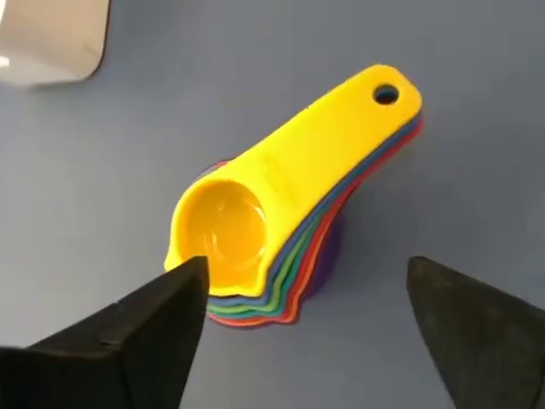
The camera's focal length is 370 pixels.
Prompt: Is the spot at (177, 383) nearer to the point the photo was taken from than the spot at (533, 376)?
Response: no

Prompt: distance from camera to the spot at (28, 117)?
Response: About 14 inches.

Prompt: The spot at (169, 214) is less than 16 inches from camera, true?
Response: yes

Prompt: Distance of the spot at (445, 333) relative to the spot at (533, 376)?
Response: 1 inch

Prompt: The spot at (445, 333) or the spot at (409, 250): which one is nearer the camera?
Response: Pretty sure it's the spot at (445, 333).

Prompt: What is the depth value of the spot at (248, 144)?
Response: 9 inches, roughly.

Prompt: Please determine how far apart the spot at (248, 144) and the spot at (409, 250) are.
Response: ~5 inches

